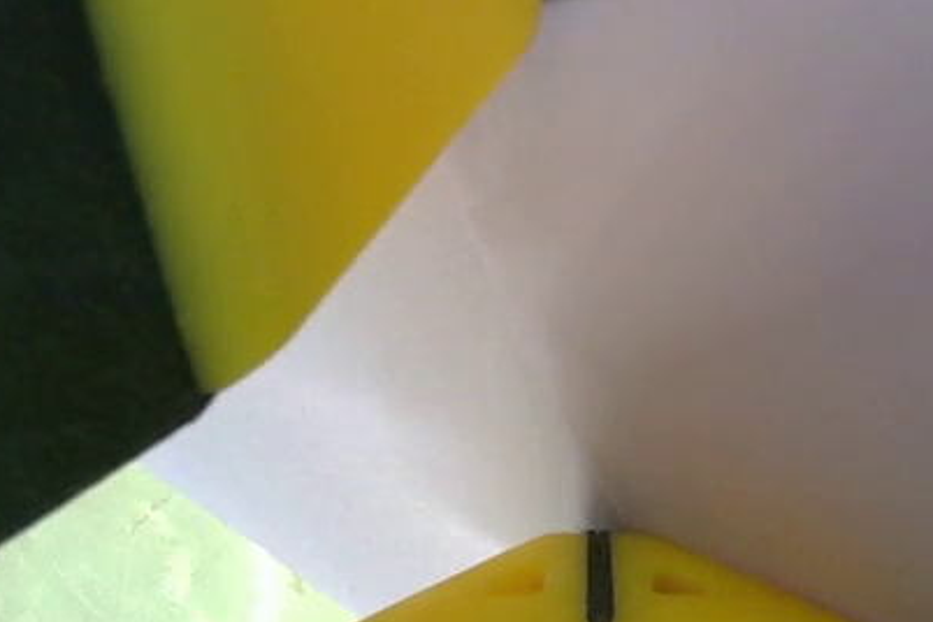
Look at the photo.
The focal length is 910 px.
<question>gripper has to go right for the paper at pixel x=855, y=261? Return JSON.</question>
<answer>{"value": true}</answer>
